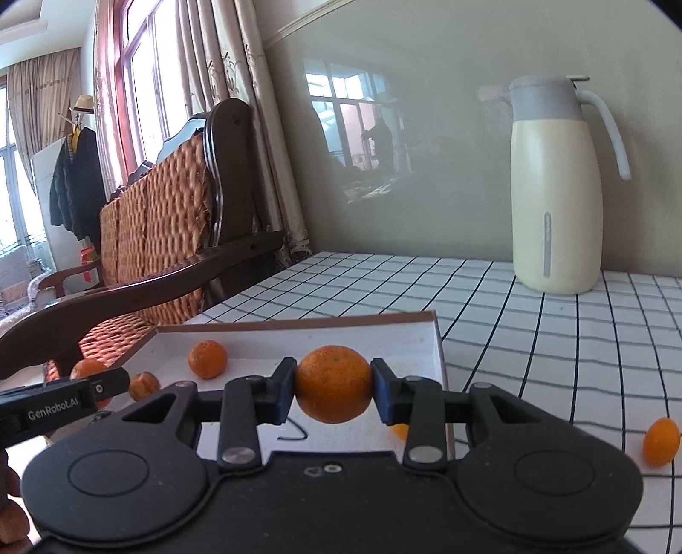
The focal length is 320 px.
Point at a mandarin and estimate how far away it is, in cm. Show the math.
Pixel: (332, 379)
Endpoints: (333, 345), (333, 423)
Size in pixels = 423 - 345 = 78 px
True size ≈ 3.1 cm
Distance = focal length * true size / size in pixels = 320 * 3.1 / 78 = 12.7 cm
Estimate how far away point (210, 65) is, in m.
0.63
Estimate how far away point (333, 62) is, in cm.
53.4
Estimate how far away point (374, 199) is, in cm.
61.7
